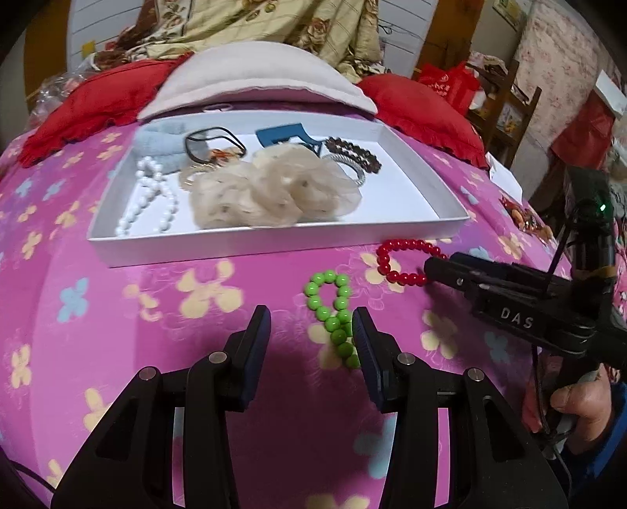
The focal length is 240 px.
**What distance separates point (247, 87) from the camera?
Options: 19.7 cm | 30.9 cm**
30.9 cm

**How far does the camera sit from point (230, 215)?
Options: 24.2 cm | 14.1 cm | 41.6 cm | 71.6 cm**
14.1 cm

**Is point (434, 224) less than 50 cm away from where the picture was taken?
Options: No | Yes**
Yes

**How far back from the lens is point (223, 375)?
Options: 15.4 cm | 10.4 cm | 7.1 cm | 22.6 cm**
7.1 cm

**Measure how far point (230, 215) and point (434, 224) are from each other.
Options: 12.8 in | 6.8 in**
6.8 in

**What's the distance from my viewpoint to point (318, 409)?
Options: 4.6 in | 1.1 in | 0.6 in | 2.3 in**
4.6 in

